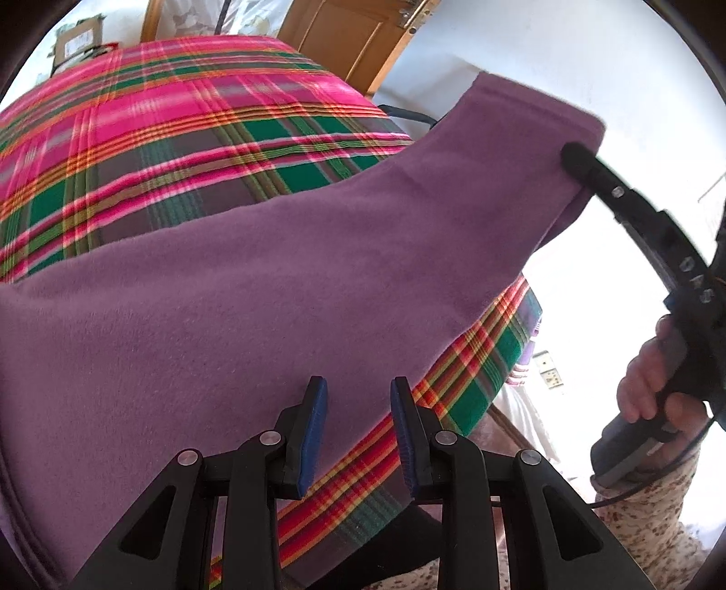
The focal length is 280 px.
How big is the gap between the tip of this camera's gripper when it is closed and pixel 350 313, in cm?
3.6

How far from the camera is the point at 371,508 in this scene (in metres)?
0.118

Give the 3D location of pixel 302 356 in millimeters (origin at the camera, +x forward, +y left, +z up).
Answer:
(124, 27, -20)

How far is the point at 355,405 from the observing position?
0.421 feet

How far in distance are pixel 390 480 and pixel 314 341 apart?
8.5 centimetres

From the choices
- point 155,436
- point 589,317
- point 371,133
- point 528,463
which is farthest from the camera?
point 589,317

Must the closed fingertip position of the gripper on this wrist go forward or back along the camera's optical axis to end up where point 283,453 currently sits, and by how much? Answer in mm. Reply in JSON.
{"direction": "back", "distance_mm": 59}

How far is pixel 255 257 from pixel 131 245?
6.9 cm

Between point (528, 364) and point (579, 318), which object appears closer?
point (528, 364)

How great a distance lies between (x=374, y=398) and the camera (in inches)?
5.25

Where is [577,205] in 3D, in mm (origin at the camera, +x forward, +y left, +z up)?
(116, -123, 61)

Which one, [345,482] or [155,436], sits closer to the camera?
[155,436]

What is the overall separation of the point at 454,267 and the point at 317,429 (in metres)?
0.136

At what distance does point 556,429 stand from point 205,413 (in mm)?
1520

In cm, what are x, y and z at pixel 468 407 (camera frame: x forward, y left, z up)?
(17.3, -7.3, -6.5)

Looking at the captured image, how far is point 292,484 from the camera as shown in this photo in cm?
6.1

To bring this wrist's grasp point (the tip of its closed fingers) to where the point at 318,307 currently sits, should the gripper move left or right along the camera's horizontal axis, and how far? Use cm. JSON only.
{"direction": "left", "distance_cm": 2.1}

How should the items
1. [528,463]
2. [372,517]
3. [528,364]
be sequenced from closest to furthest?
[528,463] < [372,517] < [528,364]

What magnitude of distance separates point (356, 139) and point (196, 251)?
0.216 meters

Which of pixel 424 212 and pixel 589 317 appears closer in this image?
pixel 424 212

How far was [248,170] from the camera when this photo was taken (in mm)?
172

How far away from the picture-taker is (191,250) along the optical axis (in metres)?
0.118

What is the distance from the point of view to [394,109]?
2.274 ft

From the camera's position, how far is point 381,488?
126mm

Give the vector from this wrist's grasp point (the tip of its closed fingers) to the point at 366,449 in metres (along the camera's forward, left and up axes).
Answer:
(0.001, -0.002, -0.036)

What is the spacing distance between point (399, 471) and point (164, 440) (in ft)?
0.384

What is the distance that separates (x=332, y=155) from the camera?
22.1 cm
